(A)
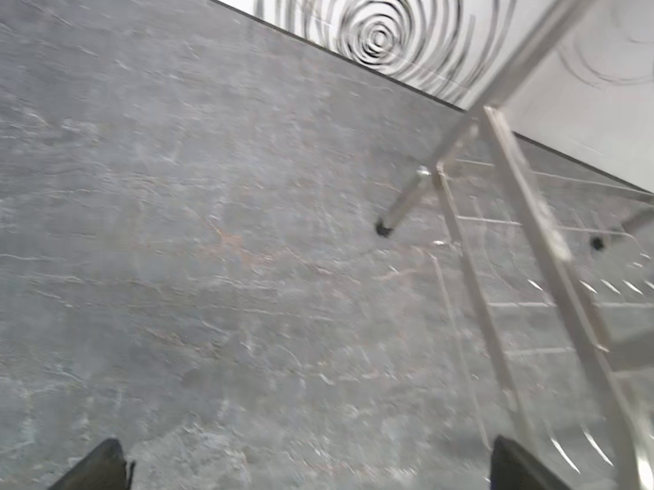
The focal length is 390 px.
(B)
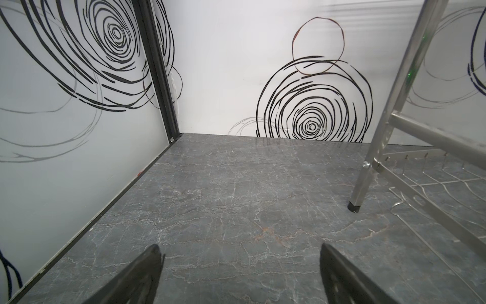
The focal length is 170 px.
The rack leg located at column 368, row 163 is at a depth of 236 mm.
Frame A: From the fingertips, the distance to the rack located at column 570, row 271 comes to 169 mm.
